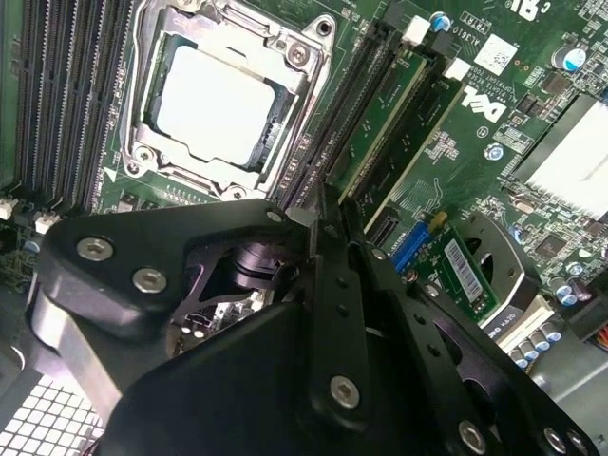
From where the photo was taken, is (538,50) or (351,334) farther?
(538,50)

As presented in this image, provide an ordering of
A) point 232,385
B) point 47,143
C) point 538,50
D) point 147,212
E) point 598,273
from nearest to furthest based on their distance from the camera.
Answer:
point 232,385, point 147,212, point 538,50, point 47,143, point 598,273

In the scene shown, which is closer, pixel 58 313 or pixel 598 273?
pixel 58 313

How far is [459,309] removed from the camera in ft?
0.391

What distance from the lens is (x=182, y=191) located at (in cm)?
18.8

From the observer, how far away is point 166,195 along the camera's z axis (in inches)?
7.44

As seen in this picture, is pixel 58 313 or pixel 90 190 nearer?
pixel 58 313

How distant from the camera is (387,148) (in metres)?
0.166

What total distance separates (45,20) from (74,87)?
26 millimetres

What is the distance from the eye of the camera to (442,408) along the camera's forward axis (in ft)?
0.229

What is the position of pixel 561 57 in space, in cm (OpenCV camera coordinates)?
(10.0, -6.5, 14.3)

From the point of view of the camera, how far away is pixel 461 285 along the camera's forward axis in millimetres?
147

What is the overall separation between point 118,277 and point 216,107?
0.348 ft

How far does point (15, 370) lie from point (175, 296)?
183mm

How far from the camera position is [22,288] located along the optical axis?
0.747ft

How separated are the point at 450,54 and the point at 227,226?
10.5cm

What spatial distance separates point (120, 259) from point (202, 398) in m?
0.032

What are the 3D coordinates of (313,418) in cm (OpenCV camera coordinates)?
(0.2, 3.1, 6.1)

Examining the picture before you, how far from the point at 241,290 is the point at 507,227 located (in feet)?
0.489

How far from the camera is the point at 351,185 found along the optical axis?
0.163 metres

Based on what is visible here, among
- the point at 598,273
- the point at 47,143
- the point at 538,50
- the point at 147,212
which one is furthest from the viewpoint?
the point at 598,273

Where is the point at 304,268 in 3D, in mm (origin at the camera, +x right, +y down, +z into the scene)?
(1, 12, 106)

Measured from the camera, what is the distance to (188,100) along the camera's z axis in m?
0.157
